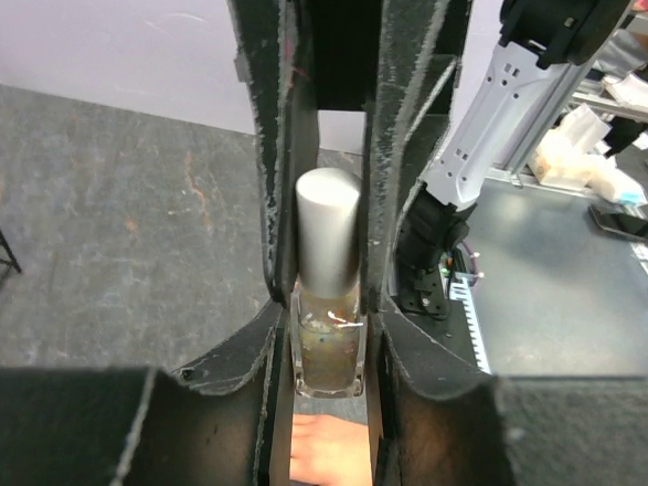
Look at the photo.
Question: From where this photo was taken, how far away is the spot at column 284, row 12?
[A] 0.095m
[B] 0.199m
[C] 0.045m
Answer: [A]

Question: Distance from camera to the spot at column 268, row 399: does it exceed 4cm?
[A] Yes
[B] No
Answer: [A]

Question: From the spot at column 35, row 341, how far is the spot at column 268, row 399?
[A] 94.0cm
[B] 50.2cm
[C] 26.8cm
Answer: [B]

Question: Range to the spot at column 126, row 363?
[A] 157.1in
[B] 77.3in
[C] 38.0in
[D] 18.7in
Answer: [D]

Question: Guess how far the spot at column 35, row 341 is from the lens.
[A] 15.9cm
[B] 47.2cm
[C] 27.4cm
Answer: [B]

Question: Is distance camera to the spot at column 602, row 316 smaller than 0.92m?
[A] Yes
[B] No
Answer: [A]

